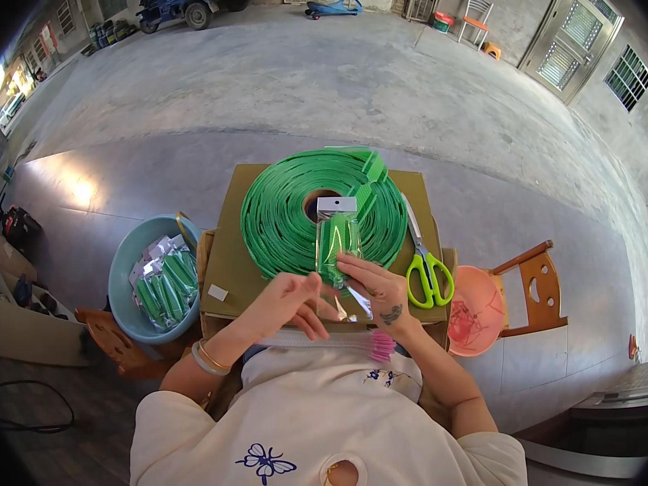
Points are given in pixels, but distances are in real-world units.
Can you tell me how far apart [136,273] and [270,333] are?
55.6 cm

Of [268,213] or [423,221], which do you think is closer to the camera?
[268,213]

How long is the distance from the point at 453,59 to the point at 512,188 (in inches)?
70.72

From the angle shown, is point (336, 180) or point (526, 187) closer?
point (336, 180)

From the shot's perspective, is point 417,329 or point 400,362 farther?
point 400,362

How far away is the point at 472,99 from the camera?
5.101ft

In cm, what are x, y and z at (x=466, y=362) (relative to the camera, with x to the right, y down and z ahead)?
(60.6, 51.2, 84.6)

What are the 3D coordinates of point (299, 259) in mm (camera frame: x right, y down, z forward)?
(-39, 26, 394)

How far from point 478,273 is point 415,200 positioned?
0.333 m

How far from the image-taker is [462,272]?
0.651 meters

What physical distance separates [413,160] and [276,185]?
98.4 cm

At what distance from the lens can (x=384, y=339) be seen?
0.387m

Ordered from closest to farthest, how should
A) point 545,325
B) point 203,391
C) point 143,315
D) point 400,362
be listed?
point 203,391 < point 400,362 < point 545,325 < point 143,315

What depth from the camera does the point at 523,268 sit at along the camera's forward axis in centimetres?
55.9

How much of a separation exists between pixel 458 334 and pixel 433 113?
4.701 feet

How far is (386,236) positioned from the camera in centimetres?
42.1

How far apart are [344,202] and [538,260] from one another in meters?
0.572

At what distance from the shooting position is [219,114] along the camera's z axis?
1.288 meters

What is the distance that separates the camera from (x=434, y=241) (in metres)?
0.470

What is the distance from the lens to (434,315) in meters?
0.398

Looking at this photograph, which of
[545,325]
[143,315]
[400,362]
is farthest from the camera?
[143,315]

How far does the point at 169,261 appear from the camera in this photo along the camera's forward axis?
579 millimetres

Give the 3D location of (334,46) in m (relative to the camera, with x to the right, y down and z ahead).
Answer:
(0.072, -1.756, 1.713)
